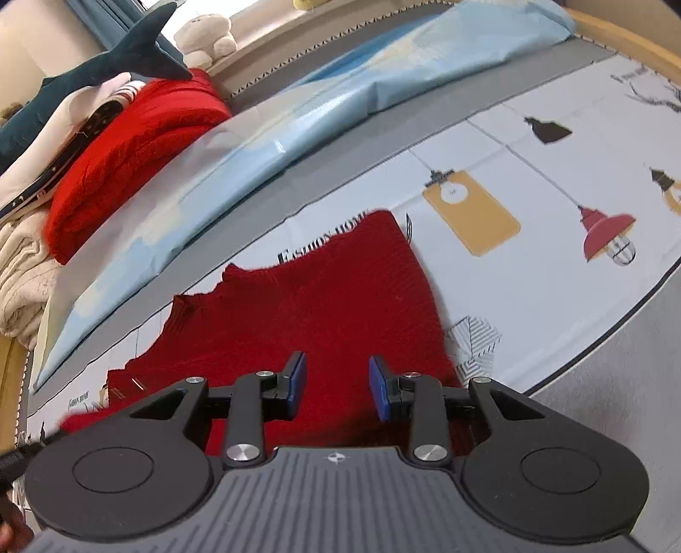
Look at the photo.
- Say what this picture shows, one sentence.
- A black two-jaw gripper is held over a dark red knit garment spread on a bed with a lamp-print sheet.
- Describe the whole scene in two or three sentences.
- The view looks down on a bed with a grey, white and tan printed sheet, with a dark red knit garment lying in front of an open black gripper. A light blue patterned cloth is bunched in a long strip along the far side. Folded bedding, including a puffy red piece, is stacked at the upper left with a plush shark on top, and a pale stuffed toy sits behind it.
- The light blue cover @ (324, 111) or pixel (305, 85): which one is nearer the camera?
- the light blue cover @ (324, 111)
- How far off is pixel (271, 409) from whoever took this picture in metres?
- around 0.094 metres
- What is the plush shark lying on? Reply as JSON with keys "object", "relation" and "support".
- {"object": "plush shark", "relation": "on", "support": "pile of folded bedding"}
